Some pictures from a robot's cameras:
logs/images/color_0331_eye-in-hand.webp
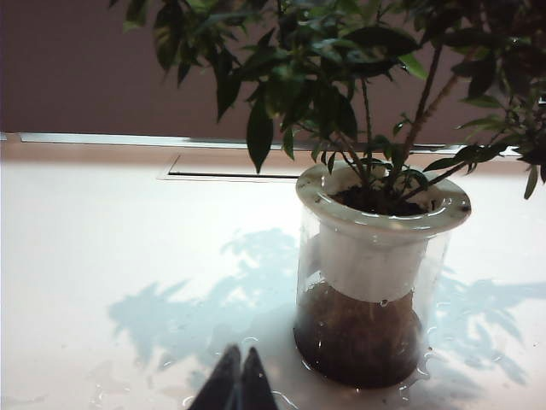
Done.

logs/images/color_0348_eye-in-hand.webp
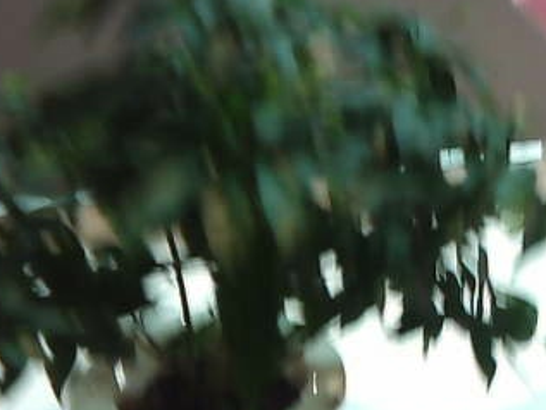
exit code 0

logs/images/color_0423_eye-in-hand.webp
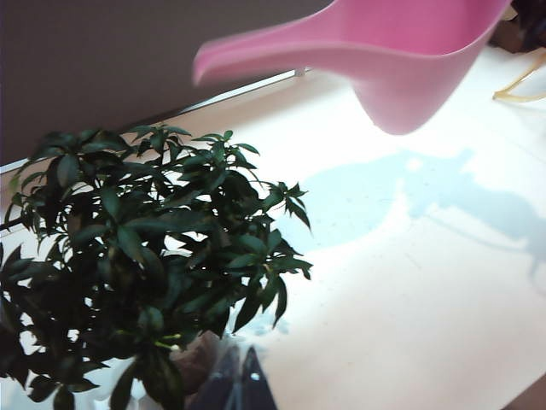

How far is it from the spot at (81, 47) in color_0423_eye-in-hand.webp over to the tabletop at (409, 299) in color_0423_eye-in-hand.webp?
About 62.6 cm.
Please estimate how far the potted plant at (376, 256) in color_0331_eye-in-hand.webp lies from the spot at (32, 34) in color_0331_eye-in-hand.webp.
About 68.4 cm.
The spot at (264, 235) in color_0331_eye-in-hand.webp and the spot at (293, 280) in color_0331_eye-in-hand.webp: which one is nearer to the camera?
The spot at (293, 280) in color_0331_eye-in-hand.webp.
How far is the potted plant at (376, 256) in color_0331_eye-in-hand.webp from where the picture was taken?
About 23.5 cm.
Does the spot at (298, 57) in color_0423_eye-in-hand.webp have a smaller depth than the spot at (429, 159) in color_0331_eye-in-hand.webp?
Yes.
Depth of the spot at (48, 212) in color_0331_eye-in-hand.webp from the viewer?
About 49.3 cm.
